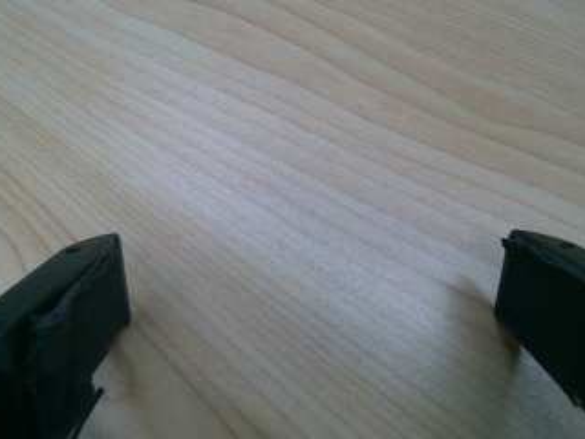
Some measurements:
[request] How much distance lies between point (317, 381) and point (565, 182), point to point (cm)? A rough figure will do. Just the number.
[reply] 9
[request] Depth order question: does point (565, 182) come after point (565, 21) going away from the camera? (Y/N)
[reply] N
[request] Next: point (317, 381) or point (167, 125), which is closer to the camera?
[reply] point (317, 381)
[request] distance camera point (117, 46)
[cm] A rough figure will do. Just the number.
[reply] 14
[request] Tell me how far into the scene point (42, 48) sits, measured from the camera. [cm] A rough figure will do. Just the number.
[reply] 14
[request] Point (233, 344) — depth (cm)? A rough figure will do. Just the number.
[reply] 9
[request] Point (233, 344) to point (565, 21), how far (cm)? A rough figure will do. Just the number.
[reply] 17
